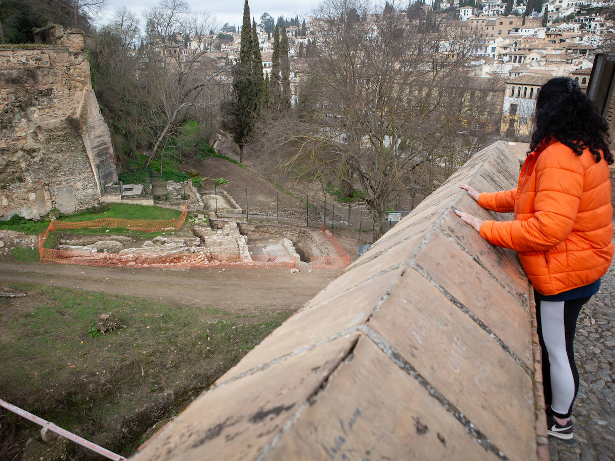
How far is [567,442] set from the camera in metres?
2.55

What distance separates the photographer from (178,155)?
30.8m

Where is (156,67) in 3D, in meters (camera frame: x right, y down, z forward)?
(-9.47, -10.24, 25.05)

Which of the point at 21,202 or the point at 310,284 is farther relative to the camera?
the point at 21,202

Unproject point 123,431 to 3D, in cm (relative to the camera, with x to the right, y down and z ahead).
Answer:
(-349, 381, 756)

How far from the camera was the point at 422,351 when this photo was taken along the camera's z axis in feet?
3.81

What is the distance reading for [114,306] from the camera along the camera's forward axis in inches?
438

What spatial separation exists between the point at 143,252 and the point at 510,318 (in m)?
15.4

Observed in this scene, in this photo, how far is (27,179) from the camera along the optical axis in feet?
56.6

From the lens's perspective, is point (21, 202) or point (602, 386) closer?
point (602, 386)

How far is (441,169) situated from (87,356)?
44.9 feet

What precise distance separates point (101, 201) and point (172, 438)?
2074cm

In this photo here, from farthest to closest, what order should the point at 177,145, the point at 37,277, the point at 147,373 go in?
1. the point at 177,145
2. the point at 37,277
3. the point at 147,373

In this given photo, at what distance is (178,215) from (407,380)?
1952 centimetres

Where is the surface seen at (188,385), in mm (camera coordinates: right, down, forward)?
(-2555, 3323, 8610)

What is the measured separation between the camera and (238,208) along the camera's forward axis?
2323 centimetres

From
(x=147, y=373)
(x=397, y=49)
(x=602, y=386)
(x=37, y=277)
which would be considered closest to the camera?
(x=602, y=386)

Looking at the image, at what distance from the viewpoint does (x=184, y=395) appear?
8.41 m

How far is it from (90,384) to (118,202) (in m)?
13.2

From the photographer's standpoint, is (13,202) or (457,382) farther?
(13,202)

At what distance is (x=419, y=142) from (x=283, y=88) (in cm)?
1937

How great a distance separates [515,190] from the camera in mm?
2673

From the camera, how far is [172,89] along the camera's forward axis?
2482 centimetres
